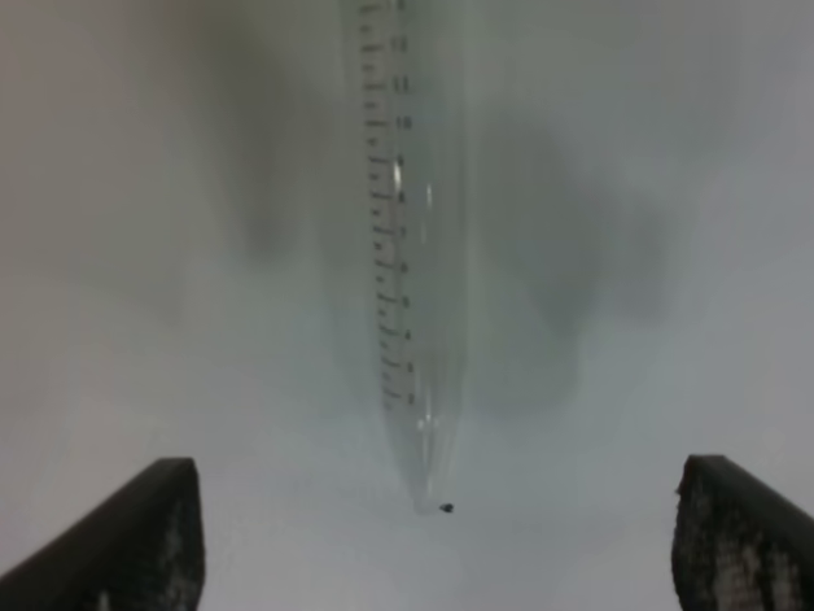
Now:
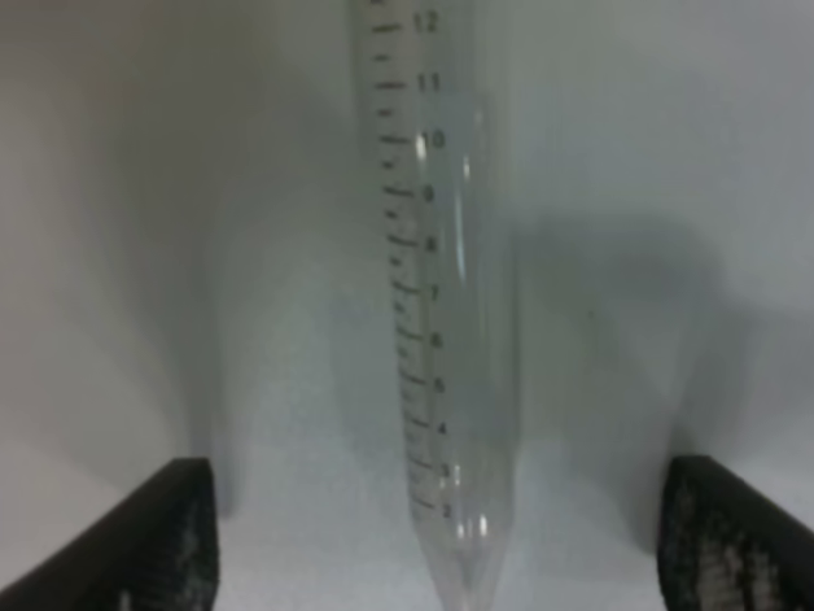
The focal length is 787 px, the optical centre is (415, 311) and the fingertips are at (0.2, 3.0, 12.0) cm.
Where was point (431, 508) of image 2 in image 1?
[398, 399]
